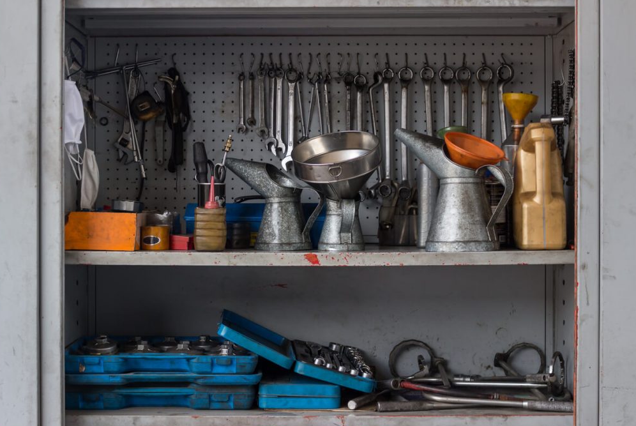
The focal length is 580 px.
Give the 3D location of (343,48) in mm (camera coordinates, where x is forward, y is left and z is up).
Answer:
(1702, -76, 481)

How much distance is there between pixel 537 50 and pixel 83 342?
59.4 inches

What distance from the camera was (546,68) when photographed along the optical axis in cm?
169

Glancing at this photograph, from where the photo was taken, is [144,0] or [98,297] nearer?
[144,0]

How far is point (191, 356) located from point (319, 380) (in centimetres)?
32

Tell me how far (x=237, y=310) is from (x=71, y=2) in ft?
3.01

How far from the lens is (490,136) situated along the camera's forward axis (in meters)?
1.70

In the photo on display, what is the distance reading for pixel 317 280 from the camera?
1716 millimetres

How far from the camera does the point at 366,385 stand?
1.42 metres

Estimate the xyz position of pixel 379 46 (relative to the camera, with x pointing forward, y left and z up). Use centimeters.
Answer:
(170, -18, 49)

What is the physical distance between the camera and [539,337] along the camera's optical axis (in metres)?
1.70

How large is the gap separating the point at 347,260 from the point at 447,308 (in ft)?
1.84

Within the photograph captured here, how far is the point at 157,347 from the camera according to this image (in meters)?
1.50

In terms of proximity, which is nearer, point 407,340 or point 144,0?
point 144,0

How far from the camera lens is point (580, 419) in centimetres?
126

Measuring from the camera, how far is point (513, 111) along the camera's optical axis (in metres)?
1.52

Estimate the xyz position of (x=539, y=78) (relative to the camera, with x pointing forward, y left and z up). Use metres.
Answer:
(1.69, -0.64, 0.39)

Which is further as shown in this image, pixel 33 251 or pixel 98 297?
pixel 98 297

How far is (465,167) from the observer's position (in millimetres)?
1348

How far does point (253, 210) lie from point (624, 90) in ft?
3.02

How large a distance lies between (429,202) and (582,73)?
47cm
